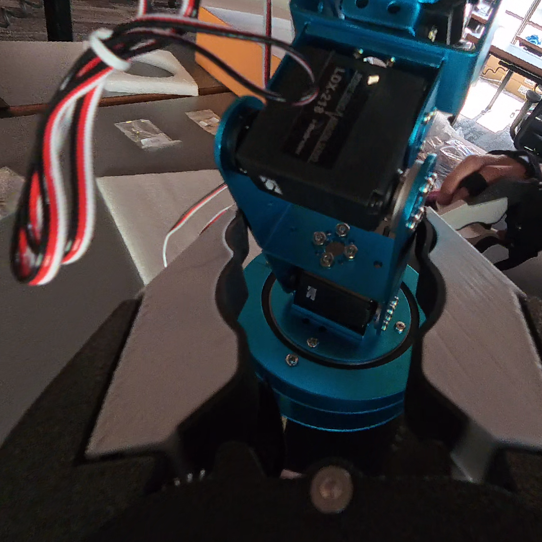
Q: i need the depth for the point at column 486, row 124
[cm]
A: about 336.0 centimetres
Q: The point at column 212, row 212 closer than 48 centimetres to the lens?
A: yes
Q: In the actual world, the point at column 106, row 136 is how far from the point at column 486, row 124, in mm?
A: about 3972 millimetres
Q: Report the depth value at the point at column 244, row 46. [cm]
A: about 54.1 centimetres
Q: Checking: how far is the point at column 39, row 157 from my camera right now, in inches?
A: about 4.1 inches
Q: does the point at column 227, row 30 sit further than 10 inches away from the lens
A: no
